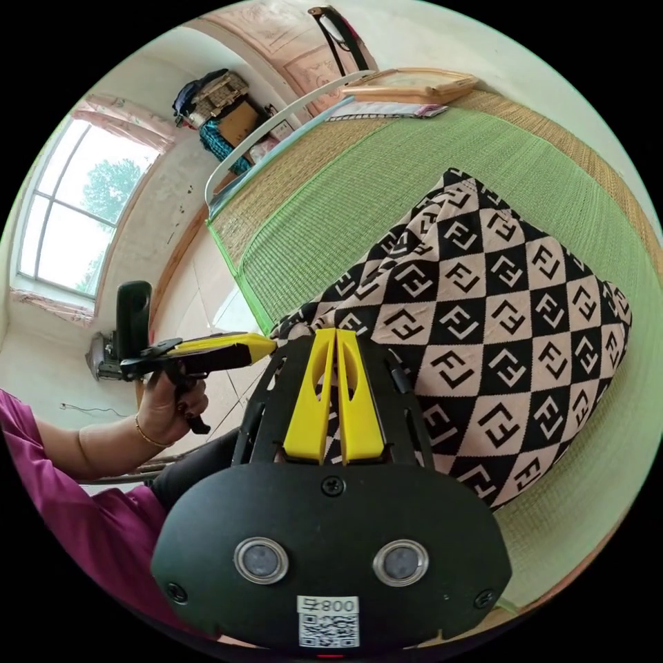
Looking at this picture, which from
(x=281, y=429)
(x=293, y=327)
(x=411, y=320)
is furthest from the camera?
(x=293, y=327)

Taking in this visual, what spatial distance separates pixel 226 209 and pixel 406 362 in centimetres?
68.8

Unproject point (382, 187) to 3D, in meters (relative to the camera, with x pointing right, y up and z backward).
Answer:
(0.093, 0.291, -0.303)

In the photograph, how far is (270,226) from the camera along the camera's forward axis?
0.393 m

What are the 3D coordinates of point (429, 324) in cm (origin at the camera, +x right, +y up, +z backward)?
(9.5, 1.4, -18.1)

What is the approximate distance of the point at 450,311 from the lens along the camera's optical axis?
17.4 cm

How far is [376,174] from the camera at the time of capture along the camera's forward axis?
1.027 feet

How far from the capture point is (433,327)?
179mm

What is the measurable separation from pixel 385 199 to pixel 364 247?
0.116m

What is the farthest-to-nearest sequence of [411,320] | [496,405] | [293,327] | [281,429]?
[293,327] → [411,320] → [496,405] → [281,429]

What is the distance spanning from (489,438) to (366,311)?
17.7cm

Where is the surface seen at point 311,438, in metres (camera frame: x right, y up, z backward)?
(-0.009, -0.036, -0.063)

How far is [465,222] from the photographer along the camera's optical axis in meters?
0.167

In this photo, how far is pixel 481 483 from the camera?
11.0 centimetres

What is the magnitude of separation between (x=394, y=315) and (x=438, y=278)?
0.064 metres

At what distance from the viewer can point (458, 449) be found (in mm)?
133

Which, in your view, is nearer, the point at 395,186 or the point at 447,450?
the point at 447,450

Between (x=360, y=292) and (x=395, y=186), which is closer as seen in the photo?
(x=360, y=292)

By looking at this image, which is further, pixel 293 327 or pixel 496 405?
pixel 293 327

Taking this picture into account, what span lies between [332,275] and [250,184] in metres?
0.502

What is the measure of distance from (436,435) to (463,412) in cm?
3.1

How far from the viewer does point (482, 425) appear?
0.428 feet

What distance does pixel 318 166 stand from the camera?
386 millimetres
